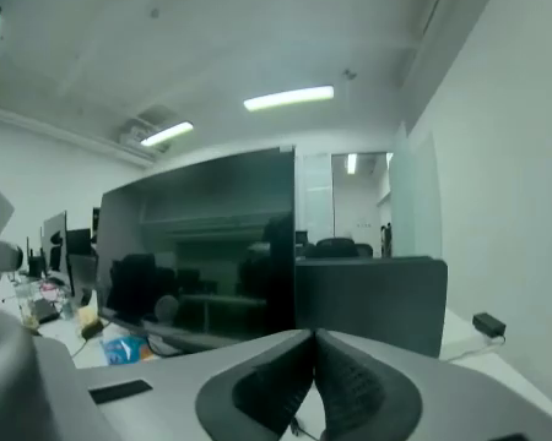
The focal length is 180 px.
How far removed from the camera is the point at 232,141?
12.448 feet

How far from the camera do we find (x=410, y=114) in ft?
8.741

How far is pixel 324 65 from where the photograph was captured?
9.022 feet

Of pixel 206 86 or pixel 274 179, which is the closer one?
pixel 274 179

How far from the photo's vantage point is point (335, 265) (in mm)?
339

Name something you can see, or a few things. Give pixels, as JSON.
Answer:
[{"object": "small black adapter", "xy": [488, 324]}]

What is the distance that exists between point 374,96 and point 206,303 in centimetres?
421.8

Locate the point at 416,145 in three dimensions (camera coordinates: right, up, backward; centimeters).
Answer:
(191.1, 112.3, -207.3)

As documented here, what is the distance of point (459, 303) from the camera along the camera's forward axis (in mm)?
1111

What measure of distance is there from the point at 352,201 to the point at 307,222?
99.8 cm

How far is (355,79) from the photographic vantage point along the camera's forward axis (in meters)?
2.971

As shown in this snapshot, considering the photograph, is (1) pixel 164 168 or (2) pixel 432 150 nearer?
(2) pixel 432 150

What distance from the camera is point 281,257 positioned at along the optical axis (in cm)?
28.6

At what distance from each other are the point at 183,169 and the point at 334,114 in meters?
3.615

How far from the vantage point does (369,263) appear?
12.37 inches

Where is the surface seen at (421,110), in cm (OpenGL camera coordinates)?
(228.6, 190.6, -227.3)

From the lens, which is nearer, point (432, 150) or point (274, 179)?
point (274, 179)

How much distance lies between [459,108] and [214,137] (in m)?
4.209
